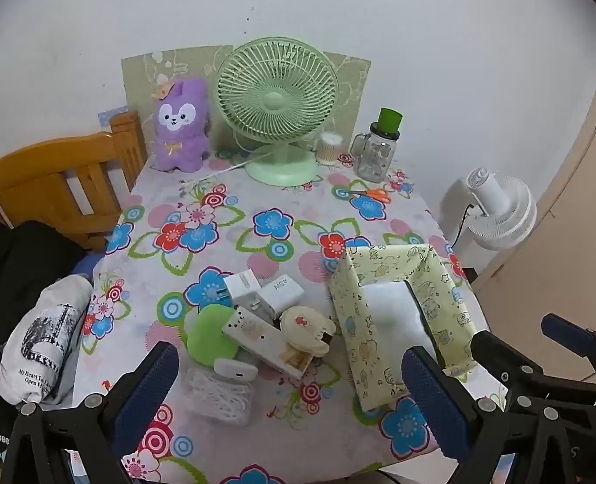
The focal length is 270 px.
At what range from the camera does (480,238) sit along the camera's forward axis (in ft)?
2.52

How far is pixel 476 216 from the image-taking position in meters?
0.78

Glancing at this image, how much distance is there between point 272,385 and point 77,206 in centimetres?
85.6

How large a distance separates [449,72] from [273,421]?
0.89m

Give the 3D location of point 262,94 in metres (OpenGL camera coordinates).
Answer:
(-0.056, 0.247, -0.397)

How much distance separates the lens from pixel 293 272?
43.9 cm

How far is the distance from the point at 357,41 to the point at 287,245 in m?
0.52

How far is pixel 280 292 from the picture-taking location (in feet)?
1.24

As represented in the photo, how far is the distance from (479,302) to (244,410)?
1.60 m

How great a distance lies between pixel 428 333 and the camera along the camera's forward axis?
1.254 ft

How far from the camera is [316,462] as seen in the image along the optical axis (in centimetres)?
24.8

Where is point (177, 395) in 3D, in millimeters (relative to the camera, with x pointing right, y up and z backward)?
(-156, -196, -282)

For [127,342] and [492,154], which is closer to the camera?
[127,342]

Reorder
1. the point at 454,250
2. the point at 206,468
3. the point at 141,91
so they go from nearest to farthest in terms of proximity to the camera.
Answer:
the point at 206,468
the point at 141,91
the point at 454,250

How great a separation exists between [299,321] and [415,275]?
209mm

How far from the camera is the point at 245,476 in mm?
225

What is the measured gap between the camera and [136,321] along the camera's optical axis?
33.9 cm

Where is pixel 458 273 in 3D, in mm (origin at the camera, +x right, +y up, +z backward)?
(341, -60, -494)

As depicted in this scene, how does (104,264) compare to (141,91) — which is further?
(141,91)

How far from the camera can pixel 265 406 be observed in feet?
0.96

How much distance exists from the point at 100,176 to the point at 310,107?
0.61 m

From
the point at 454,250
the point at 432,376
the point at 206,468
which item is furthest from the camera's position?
the point at 454,250

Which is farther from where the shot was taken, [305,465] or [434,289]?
[434,289]
